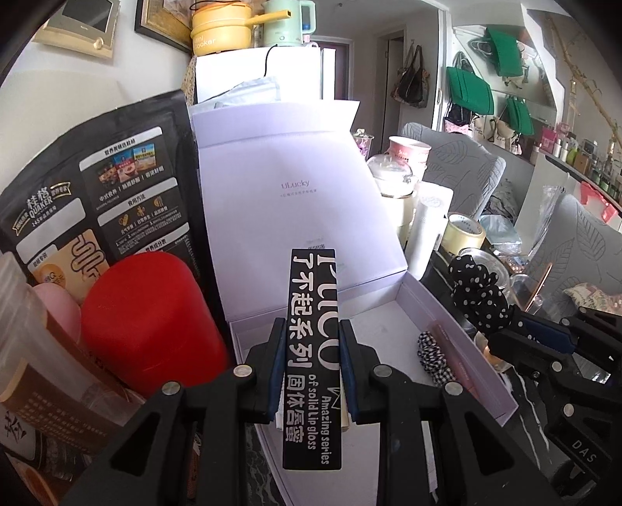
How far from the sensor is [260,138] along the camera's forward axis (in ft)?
0.934

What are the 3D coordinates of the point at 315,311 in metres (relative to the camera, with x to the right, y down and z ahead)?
(0.003, 0.024, 0.117)

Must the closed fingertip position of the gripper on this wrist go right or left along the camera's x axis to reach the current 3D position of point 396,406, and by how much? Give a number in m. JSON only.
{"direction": "right", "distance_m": 0.027}

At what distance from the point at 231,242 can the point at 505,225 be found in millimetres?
1908

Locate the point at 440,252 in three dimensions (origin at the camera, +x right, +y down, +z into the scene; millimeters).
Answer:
(253, -22, 415)

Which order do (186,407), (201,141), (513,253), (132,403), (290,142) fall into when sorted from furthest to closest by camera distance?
(513,253) → (290,142) → (201,141) → (132,403) → (186,407)

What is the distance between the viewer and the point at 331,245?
10.49 inches

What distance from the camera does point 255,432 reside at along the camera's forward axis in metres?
0.187

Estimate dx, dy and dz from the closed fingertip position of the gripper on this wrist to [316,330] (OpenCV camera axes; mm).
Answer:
(3, -3, -20)

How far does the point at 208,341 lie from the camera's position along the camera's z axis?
162 millimetres

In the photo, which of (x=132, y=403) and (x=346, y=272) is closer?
(x=132, y=403)

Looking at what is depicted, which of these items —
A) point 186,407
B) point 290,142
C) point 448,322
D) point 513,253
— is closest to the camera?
point 186,407

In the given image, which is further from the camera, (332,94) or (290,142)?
(332,94)

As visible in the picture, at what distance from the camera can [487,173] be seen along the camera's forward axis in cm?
43.7

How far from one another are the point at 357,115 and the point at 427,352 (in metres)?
3.519

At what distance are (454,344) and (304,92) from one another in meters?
0.877

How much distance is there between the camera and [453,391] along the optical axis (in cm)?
6.2

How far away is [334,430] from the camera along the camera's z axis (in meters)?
0.084

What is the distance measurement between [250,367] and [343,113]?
13.23 inches

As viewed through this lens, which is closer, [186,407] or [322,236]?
[186,407]

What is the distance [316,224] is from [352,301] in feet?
0.325

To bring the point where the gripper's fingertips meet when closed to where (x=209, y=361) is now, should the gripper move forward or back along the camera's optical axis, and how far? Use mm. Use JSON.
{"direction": "forward", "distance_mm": 30}

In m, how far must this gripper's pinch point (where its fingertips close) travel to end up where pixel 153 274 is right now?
0.111

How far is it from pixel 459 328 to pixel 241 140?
0.348 meters

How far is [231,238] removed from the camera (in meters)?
0.243

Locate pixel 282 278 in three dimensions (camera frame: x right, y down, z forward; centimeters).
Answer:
(-2.9, 1.5, 24.5)

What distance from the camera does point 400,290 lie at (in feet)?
0.996
